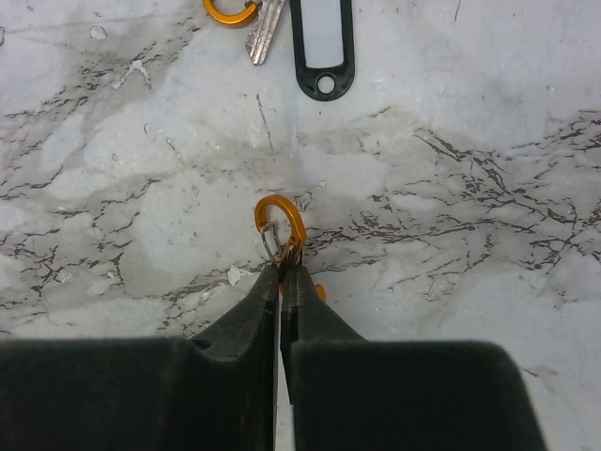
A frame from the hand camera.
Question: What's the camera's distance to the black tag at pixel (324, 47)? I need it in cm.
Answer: The black tag at pixel (324, 47) sits about 13.6 centimeters away.

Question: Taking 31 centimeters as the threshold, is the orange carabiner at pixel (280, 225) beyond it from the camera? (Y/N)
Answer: N

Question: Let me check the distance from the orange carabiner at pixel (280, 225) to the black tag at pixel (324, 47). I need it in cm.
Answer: About 7.0 centimeters, straight-line.

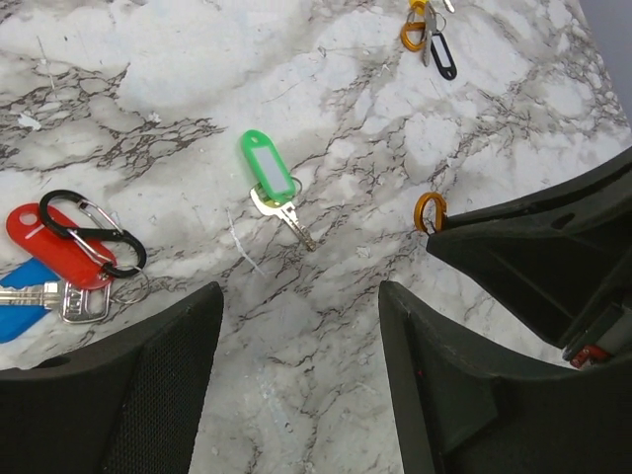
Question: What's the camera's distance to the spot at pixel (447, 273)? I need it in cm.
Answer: The spot at pixel (447, 273) sits about 29.2 centimeters away.

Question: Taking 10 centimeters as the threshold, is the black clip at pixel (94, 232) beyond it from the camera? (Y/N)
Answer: Y

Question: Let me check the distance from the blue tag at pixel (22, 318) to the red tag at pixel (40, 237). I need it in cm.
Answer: About 3.5 centimeters, straight-line.

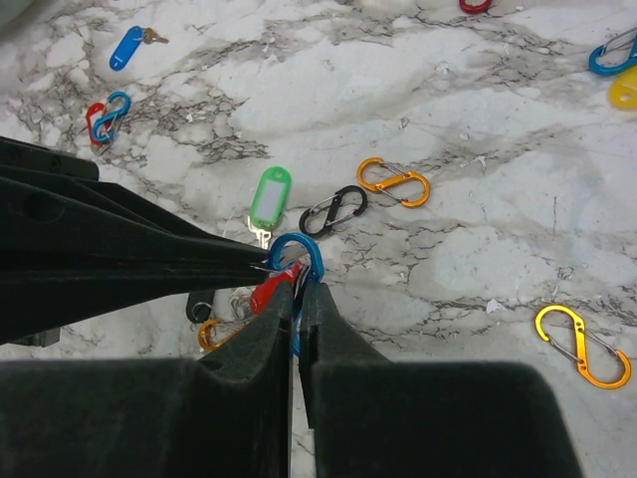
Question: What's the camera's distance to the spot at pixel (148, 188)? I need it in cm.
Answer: The spot at pixel (148, 188) sits about 33.8 centimeters away.

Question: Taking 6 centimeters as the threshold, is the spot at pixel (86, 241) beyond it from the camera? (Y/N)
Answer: Y

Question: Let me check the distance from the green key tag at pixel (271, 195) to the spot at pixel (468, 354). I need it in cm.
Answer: About 16.9 centimeters, straight-line.

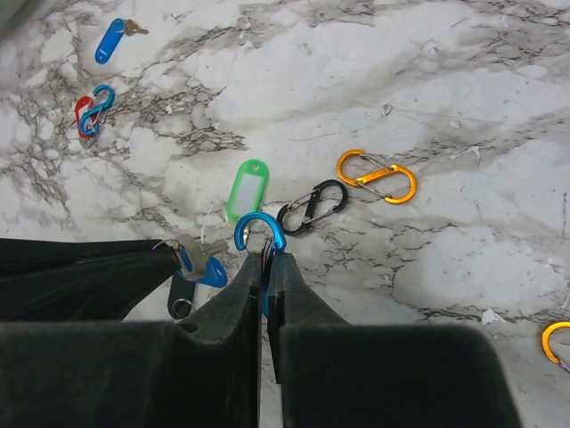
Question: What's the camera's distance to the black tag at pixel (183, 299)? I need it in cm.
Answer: The black tag at pixel (183, 299) sits about 26.0 centimeters away.

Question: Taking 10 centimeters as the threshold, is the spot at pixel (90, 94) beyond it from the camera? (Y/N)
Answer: Y

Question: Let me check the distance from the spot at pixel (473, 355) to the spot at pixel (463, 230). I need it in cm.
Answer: About 18.1 centimeters, straight-line.

